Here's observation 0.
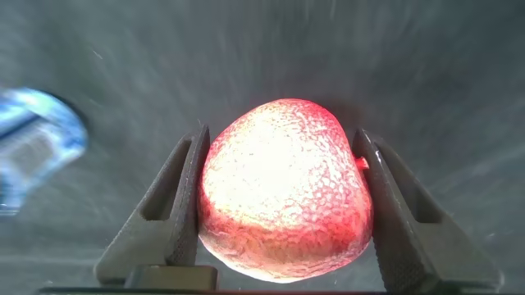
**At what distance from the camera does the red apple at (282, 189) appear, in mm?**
About 81 millimeters.

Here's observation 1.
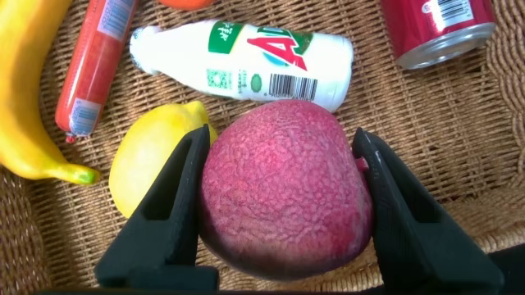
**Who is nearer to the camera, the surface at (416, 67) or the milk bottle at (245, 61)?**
the milk bottle at (245, 61)

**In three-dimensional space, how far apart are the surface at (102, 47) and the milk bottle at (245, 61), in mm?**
Roughly 113 millimeters.

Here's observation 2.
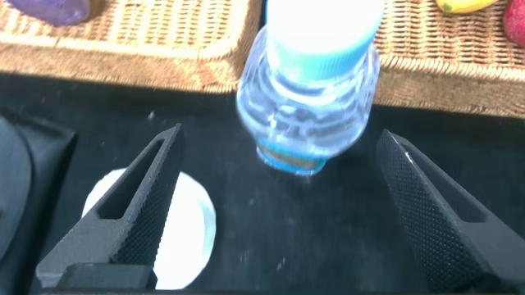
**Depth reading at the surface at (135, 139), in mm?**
Approximately 246 millimeters.

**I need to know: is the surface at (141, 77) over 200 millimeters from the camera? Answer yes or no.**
yes

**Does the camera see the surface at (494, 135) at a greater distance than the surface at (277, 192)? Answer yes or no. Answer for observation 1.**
yes

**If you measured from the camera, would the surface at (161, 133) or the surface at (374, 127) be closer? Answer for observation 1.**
The surface at (161, 133) is nearer the lens.

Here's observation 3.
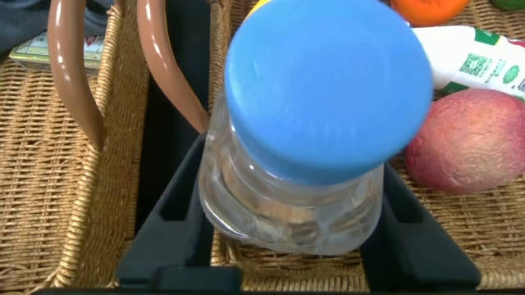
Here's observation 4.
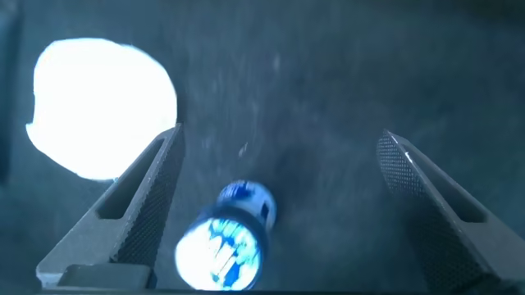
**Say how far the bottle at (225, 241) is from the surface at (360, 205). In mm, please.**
Close to 117 millimeters.

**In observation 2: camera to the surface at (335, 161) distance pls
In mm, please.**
Looks like 229 millimeters.

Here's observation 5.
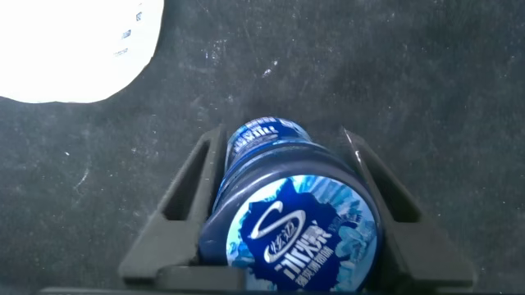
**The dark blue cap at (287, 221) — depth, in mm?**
Close to 78 millimeters.

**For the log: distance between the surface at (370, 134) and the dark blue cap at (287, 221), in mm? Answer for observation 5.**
roughly 86 millimeters

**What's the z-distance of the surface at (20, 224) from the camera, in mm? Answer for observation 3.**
Approximately 198 millimeters.

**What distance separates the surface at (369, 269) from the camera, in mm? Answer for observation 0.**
I'd say 240 millimeters.

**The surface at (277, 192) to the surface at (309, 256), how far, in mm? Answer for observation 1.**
Straight line: 22 millimeters.

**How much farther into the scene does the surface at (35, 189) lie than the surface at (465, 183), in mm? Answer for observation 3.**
Depth difference is 41 millimeters.

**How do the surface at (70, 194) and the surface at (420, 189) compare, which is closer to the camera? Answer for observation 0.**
The nearer one is the surface at (420, 189).

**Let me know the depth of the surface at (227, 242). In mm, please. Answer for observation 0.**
The camera is 83 millimeters from the surface at (227, 242).

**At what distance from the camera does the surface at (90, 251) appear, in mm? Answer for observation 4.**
The depth is 67 millimeters.

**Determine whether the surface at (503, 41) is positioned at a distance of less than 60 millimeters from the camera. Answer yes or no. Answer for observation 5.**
no

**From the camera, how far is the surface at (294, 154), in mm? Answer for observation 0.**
Close to 87 millimeters.

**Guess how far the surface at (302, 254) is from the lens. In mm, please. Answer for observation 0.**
The surface at (302, 254) sits about 77 millimeters away.

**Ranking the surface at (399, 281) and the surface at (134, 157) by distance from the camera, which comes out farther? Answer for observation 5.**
The surface at (134, 157), it's more distant.

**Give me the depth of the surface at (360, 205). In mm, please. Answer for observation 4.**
It's about 208 millimeters away.

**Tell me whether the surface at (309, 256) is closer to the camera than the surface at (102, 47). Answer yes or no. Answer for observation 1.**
yes

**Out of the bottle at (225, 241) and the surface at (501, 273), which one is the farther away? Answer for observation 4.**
It's the bottle at (225, 241).

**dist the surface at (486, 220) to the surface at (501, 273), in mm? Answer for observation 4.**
~20 millimeters

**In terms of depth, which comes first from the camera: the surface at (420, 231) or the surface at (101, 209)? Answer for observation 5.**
It looks like the surface at (420, 231) is nearer.

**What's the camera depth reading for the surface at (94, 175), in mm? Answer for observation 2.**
That's 242 millimeters.

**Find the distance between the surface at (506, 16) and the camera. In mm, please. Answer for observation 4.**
About 180 millimeters.

